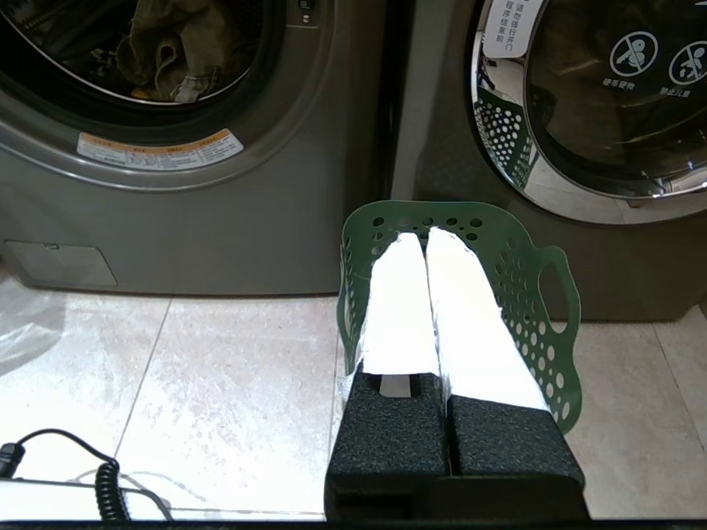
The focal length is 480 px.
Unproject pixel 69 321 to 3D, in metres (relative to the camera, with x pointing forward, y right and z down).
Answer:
(0.917, -0.524, 0.104)

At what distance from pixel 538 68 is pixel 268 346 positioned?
640 mm

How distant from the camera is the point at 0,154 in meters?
0.70

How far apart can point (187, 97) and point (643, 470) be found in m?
0.96

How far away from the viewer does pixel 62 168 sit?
72.4 cm

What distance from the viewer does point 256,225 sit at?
31.87 inches

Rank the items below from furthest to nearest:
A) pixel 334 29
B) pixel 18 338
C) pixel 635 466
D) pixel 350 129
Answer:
pixel 18 338 > pixel 635 466 > pixel 350 129 > pixel 334 29

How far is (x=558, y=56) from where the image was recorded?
0.55 metres

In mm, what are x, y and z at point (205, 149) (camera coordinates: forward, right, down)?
(725, -218, -171)

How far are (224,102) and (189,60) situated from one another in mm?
124

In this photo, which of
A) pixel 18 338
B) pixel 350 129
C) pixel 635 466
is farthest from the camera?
pixel 18 338

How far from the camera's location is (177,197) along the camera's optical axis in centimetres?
75.8

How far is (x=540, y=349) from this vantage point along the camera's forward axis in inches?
24.87

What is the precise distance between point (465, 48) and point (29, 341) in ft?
2.87

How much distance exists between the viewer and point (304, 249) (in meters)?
0.86

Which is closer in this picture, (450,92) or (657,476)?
(450,92)

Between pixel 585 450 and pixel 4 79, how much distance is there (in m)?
1.03

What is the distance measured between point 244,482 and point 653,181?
2.511 feet

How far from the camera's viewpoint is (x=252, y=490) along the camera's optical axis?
0.74 metres

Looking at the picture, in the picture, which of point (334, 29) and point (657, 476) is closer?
point (334, 29)

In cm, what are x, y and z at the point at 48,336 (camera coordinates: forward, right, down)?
(89.5, -54.9, 12.8)

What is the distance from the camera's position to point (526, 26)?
1.692ft
